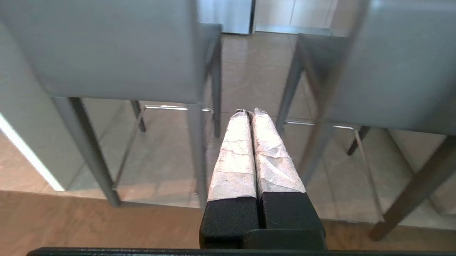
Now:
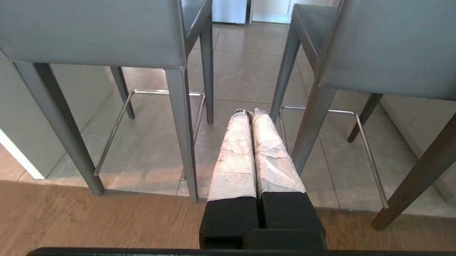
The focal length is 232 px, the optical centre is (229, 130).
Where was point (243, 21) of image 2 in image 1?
[246, 31]
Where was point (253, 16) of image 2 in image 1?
[256, 26]
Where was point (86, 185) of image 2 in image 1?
[103, 197]
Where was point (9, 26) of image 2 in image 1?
[53, 70]
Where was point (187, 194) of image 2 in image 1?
[198, 206]
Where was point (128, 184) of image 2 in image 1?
[142, 196]
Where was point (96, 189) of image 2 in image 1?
[113, 201]
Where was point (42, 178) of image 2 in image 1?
[62, 190]
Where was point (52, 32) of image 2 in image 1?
[89, 75]
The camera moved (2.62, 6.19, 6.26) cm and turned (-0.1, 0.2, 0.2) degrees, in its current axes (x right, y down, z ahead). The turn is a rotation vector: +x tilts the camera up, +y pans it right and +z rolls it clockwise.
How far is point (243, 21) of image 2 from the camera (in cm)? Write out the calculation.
Match in image 1: (246, 31)
Lens distortion: small
Corrected for the turn = (246, 31) rotated by (0.1, -0.2, -0.2) degrees = (245, 30)
Disparity in y = 30 - 21 = 9 px, too small to triangulate
Depth ≈ 201.3 cm
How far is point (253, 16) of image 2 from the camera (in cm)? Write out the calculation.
Match in image 1: (256, 26)
Lens distortion: small
Corrected for the turn = (256, 26) rotated by (0.1, -0.2, -0.2) degrees = (255, 25)
Disparity in y = 25 - 16 = 9 px, too small to triangulate
Depth ≈ 208.6 cm
